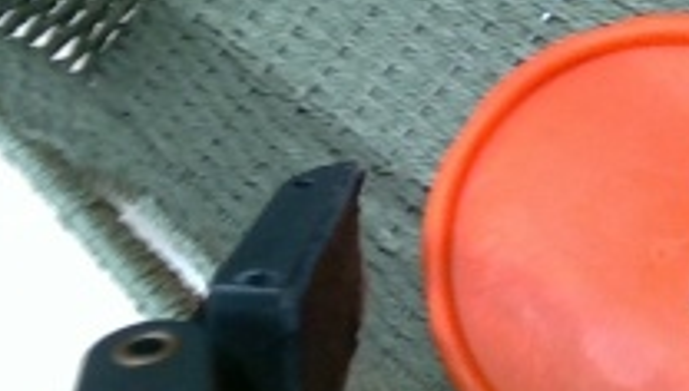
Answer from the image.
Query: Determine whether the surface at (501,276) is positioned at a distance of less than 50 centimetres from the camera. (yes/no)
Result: yes
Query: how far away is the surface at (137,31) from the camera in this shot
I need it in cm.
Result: ~37.0 centimetres
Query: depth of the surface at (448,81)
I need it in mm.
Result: ~278 millimetres
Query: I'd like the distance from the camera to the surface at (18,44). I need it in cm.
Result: ~33.3 centimetres
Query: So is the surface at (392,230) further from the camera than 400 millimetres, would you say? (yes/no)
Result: no
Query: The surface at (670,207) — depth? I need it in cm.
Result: ~20.6 centimetres
